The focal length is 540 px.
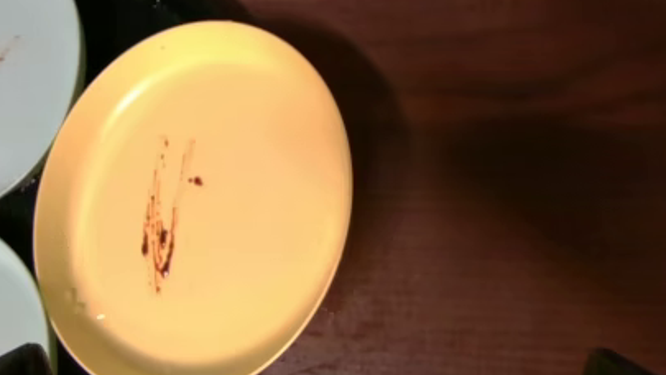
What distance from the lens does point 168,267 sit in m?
0.273

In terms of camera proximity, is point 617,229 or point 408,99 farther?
point 408,99

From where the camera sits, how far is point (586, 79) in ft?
0.892

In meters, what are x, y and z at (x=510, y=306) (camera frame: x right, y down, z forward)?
(0.083, 0.056, 0.252)

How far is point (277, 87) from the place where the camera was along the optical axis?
27.0cm

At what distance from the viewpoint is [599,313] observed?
0.245m

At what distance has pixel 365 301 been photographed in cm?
26.4

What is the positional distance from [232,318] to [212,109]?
0.110m

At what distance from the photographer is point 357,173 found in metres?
0.280

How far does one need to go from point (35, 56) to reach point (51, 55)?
0.013m

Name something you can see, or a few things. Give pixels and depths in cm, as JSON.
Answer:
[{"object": "yellow plate", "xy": [191, 211], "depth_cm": 27.8}]

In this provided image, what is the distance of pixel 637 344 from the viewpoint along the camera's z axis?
0.239m

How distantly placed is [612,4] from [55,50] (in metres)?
0.310

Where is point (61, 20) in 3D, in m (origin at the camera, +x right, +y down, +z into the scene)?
(-0.162, -0.099, 0.312)

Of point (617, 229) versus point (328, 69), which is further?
point (328, 69)

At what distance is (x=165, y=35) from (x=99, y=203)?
0.099 m

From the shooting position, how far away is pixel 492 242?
26.0 centimetres
